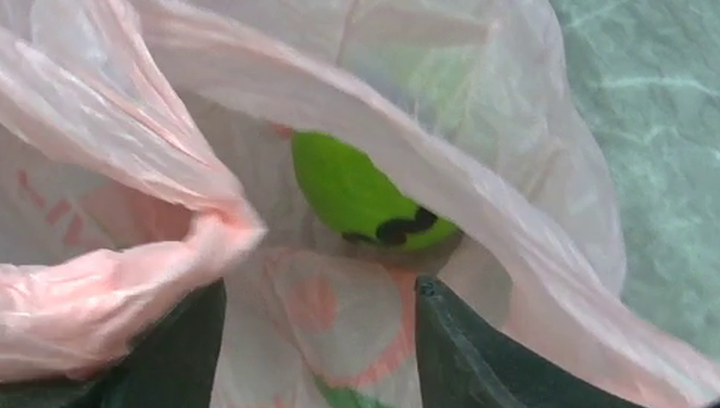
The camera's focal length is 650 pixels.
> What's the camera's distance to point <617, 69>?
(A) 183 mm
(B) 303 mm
B
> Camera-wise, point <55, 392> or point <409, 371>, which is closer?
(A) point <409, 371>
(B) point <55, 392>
B
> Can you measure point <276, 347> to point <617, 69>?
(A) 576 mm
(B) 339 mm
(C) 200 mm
C
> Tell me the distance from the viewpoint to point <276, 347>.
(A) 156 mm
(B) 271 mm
B
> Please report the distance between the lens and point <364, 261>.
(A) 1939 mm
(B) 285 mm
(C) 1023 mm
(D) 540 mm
B
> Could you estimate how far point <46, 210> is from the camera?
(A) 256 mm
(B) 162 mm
A
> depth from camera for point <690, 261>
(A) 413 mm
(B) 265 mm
B
